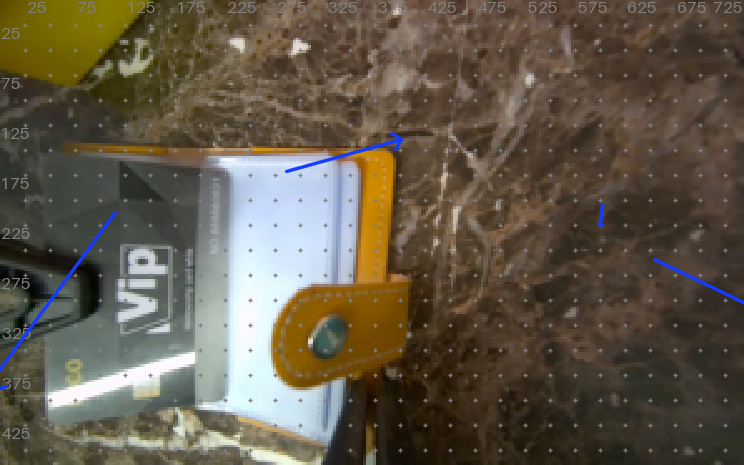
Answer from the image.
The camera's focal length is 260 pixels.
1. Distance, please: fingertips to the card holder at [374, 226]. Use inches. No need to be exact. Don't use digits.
Two inches
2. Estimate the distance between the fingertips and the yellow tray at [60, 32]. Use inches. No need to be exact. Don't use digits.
Seven inches
